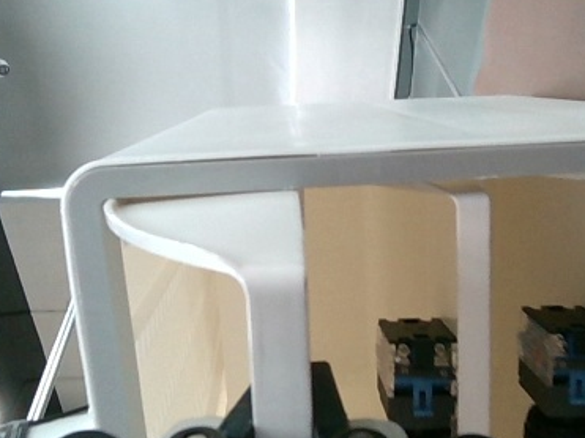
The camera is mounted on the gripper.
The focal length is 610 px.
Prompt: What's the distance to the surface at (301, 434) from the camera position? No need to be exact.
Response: ~133 mm

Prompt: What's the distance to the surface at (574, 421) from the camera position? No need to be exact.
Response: ~261 mm

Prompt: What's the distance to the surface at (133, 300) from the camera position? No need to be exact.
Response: ~232 mm

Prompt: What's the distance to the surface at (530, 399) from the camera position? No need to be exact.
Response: ~283 mm

